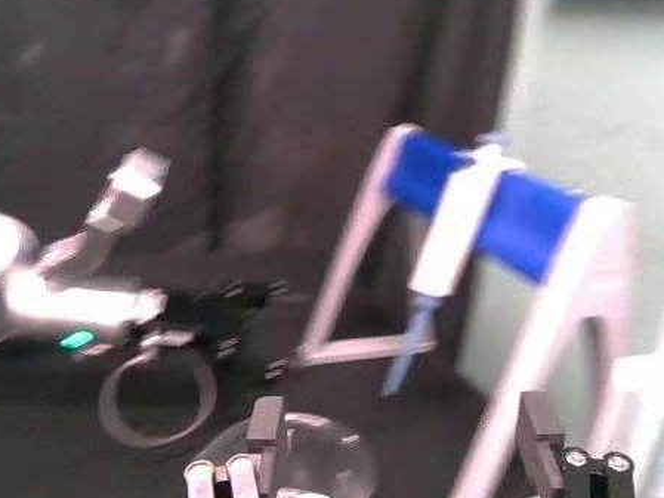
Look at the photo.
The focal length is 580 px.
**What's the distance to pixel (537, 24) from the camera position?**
About 902 mm

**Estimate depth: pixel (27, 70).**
About 749 mm

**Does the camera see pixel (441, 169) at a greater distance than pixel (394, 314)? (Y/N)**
N

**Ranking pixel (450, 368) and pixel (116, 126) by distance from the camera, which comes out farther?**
Pixel (116, 126)

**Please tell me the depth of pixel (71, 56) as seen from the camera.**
About 758 mm

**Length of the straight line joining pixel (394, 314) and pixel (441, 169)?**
About 315 mm

